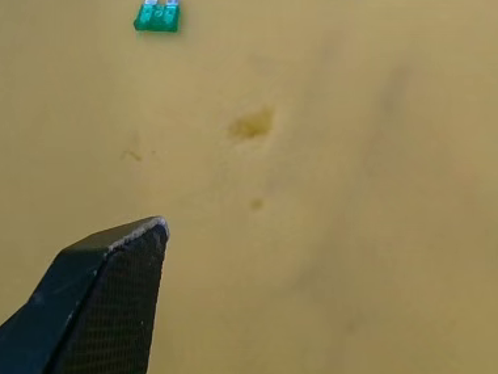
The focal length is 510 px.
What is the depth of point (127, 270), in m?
0.081
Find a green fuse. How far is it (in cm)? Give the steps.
Pixel: (155, 16)
Opposite edges: (138, 14), (180, 14)
Span in the image = 180 - 138 = 42 px
Actual span: about 1.9 cm
Distance = focal length * actual span / span in the image = 510 * 1.9 / 42 = 23.1 cm
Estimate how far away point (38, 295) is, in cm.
6.7
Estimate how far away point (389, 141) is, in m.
0.202
